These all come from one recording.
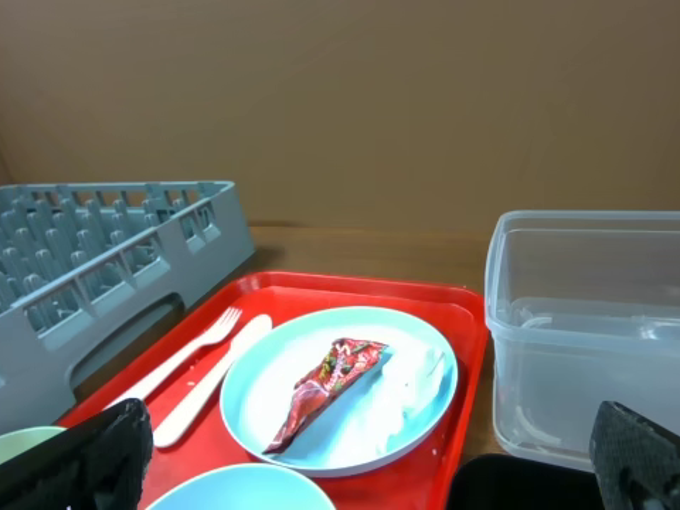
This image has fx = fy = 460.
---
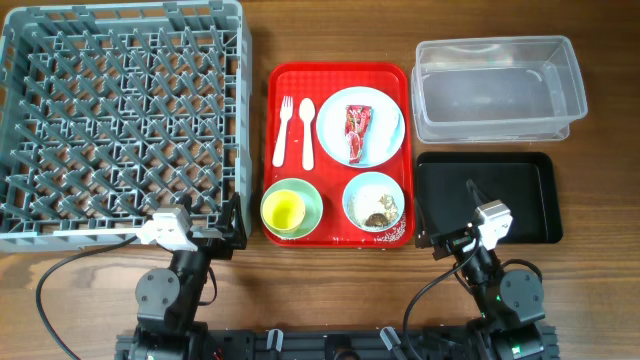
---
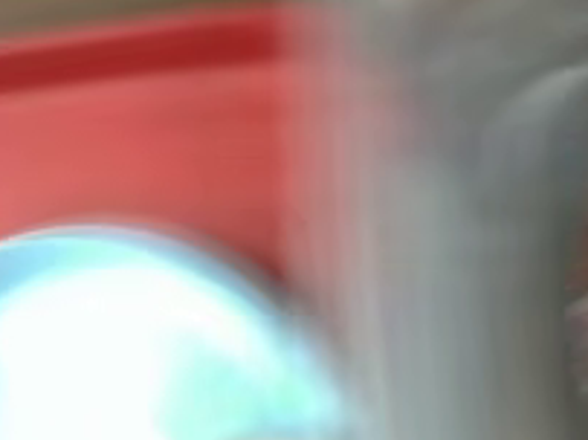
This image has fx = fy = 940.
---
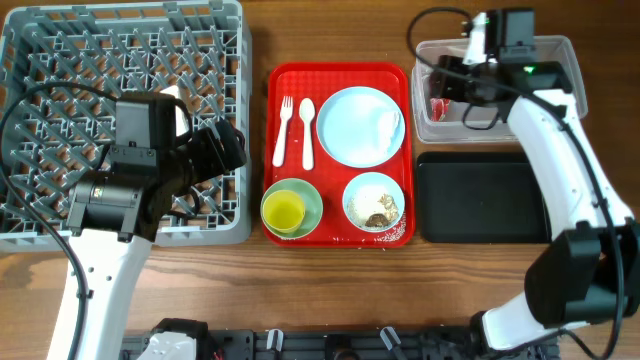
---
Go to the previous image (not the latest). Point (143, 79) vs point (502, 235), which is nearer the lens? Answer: Point (502, 235).
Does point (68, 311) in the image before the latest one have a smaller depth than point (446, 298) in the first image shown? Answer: Yep.
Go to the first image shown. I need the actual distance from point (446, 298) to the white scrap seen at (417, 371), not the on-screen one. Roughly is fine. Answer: 4 inches.
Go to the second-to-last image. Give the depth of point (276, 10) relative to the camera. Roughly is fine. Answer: 11 inches.
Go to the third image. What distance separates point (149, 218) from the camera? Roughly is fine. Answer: 12 inches.
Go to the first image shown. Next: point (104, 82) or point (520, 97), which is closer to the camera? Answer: Point (520, 97).
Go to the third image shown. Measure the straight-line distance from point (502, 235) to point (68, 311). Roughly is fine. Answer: 5 inches.
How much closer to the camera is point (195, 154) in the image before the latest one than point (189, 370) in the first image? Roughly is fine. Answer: 5 inches.
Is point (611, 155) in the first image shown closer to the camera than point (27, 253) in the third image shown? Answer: Nope.
